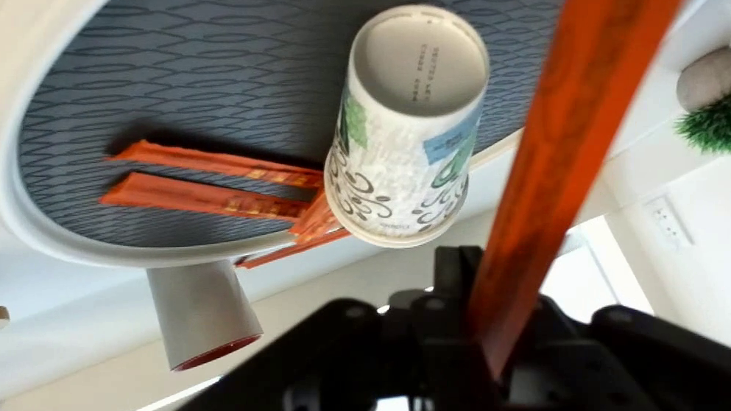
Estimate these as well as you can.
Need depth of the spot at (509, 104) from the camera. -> 44.3cm, roughly.
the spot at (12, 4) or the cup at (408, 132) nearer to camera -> Going with the spot at (12, 4).
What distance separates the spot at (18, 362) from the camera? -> The camera is 67.4cm from the spot at (18, 362).
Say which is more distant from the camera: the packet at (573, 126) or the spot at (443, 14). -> I think the spot at (443, 14).
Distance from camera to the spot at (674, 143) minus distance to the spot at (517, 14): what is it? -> Just about 72.4cm.
